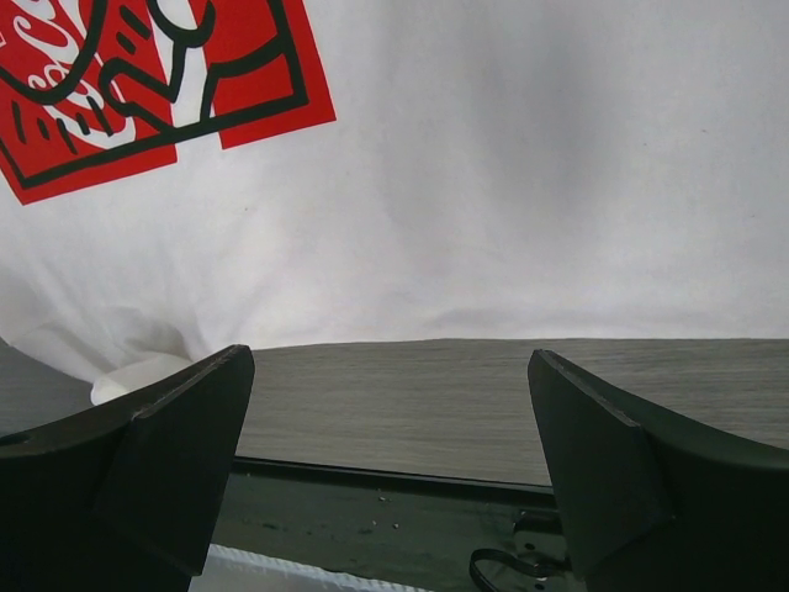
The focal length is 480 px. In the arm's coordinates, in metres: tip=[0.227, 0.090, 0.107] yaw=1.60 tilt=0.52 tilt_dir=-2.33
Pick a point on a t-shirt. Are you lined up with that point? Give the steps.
T-shirt: pixel (259, 173)
Where the gripper would land: (464, 245)
Error right in the picture: about -0.107 m
Error up in the picture: about 0.023 m
Picture right, in the arm's axes = (cos(yaw), sin(yaw)) = (cos(1.60), sin(1.60)) = (-0.029, 1.000)
Picture up, in the arm's axes = (-sin(yaw), cos(yaw)) = (-1.000, -0.029)
Move = error right * picture right + error up * picture up = -0.107 * (-0.029, 1.000) + 0.023 * (-1.000, -0.029) = (-0.020, -0.108) m
Target = tip + move = (0.227, 0.090) + (-0.020, -0.108) = (0.207, -0.018) m
Length of the move = sqrt((-0.020)^2 + (-0.108)^2) = 0.110 m
Lined up (within 0.02 m)? 0.110 >= 0.02, so no
